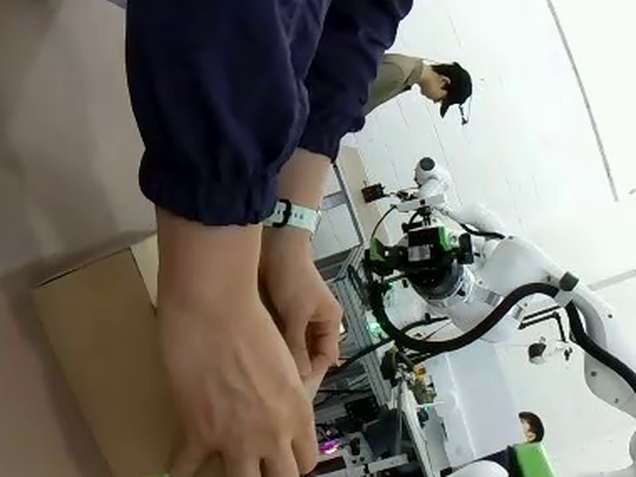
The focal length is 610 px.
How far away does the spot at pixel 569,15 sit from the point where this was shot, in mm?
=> Somewhere near 3844 millimetres.
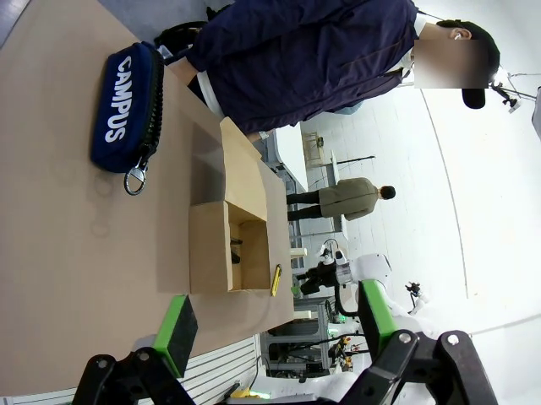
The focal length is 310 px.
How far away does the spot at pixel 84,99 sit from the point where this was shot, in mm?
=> Somewhere near 381 millimetres.
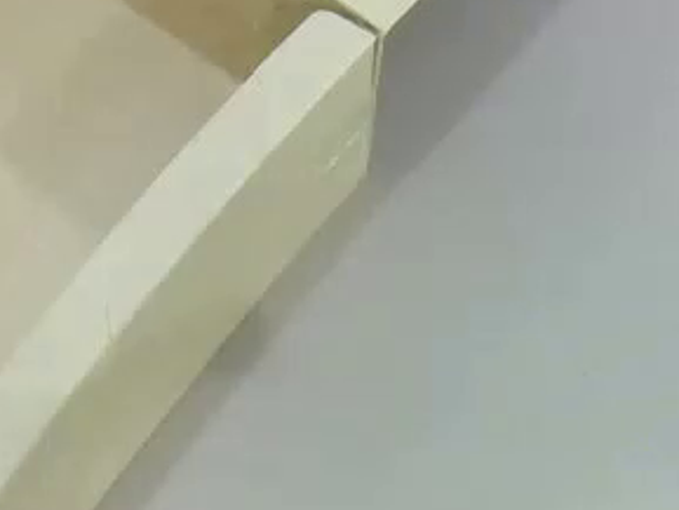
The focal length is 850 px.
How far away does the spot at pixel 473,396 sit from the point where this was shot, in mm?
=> Somewhere near 262 millimetres.
